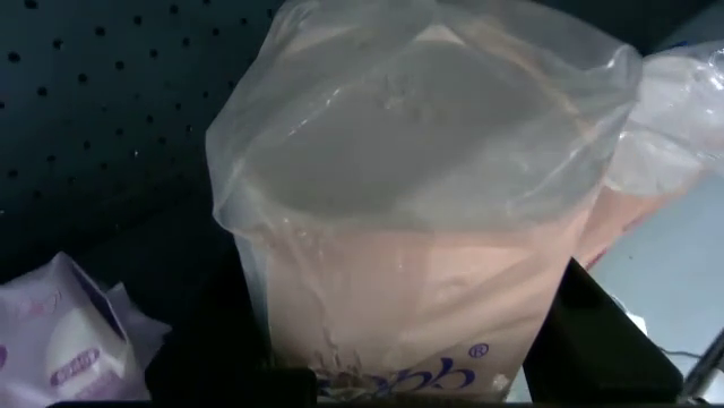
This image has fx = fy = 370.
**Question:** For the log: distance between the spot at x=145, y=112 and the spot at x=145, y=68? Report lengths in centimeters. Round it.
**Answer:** 4 centimetres

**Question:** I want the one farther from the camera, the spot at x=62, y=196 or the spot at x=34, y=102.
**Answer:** the spot at x=62, y=196

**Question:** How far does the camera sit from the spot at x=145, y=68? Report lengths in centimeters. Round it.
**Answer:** 28 centimetres

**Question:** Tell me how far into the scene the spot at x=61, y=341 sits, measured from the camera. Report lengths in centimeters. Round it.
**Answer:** 21 centimetres

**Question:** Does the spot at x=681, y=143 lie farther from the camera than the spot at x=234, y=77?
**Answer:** nope

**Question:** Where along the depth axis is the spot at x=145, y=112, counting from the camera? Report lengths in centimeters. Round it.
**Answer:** 30 centimetres

